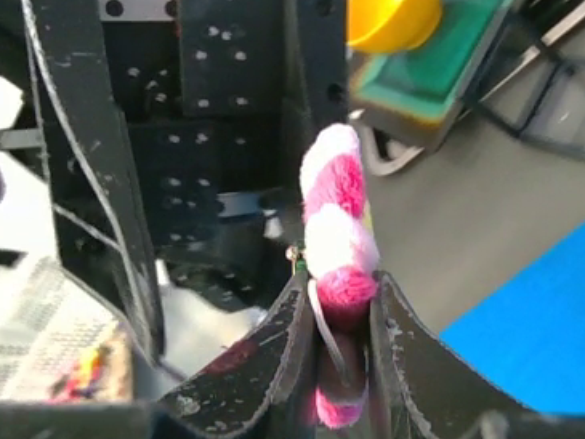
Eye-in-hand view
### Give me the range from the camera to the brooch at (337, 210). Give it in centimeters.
12.5

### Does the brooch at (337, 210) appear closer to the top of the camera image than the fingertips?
yes

